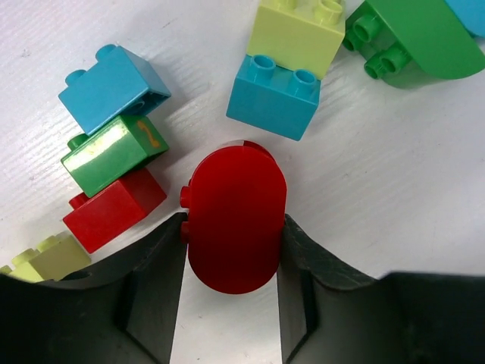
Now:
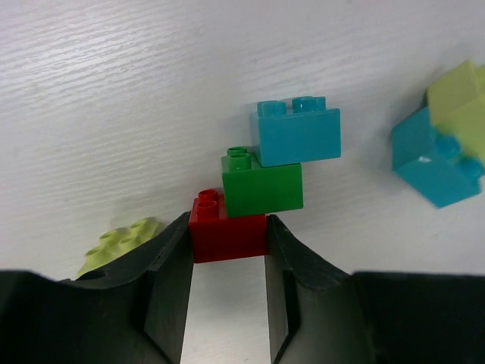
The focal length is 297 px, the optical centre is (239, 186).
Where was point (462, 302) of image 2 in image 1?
on the gripper
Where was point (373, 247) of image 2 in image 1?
hidden
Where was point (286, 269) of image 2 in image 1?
on the gripper
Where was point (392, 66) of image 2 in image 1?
[210, 13]
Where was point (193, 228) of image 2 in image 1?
on the gripper
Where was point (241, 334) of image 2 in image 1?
[181, 332]
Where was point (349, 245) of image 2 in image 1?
hidden
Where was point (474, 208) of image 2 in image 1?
[377, 129]
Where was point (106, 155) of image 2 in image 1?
out of view
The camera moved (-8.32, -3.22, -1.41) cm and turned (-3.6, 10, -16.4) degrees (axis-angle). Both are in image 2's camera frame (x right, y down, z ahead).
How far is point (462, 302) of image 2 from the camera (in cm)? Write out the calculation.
Same point in image 1: it moves with the camera, so can't triangulate
Depth by eye ≈ 3.2 cm
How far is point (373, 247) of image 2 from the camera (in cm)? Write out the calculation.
Same point in image 1: hidden, so can't triangulate
Depth by eye ≈ 16.5 cm
